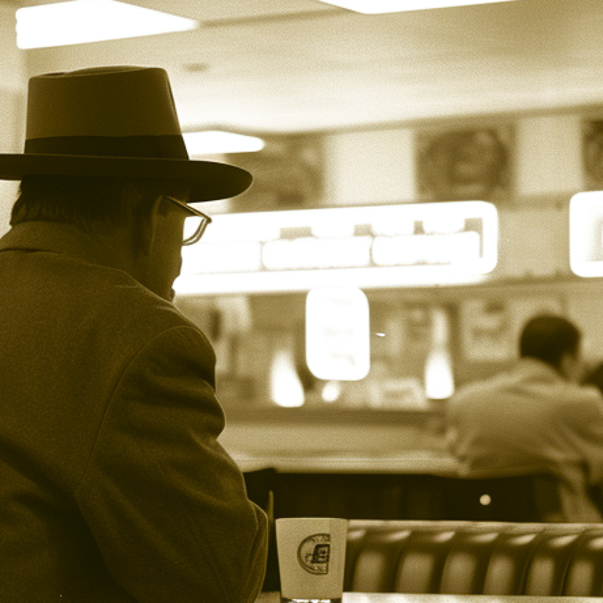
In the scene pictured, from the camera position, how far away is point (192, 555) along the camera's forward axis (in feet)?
7.24

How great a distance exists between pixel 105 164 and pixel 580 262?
248 inches

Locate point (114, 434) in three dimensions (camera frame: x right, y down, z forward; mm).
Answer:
(-212, 151, 2200)

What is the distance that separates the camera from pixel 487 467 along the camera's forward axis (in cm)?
644

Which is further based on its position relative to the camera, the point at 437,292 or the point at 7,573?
the point at 437,292

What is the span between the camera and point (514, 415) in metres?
6.35

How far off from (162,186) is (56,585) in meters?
0.59

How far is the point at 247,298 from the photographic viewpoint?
38.6 ft

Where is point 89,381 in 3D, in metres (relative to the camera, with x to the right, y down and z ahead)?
(-0.24, 0.09, 2.20)

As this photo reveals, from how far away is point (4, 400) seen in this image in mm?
2196

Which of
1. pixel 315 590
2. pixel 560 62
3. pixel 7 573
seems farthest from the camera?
pixel 560 62

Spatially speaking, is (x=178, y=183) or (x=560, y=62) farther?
(x=560, y=62)

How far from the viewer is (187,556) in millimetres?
2202

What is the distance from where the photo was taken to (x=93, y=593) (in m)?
2.25

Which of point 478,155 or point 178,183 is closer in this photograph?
point 178,183

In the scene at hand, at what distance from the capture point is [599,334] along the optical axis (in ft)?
34.4

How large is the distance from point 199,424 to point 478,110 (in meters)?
8.65

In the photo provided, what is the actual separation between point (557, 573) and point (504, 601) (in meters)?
0.85

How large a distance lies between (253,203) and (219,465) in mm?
9432

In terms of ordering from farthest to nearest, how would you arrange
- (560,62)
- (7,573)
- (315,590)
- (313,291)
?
(313,291), (560,62), (315,590), (7,573)

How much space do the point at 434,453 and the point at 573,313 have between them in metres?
1.11

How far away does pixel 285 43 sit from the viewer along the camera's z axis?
8.76m

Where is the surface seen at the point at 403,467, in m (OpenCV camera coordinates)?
(0.38, 0.63, 7.35)
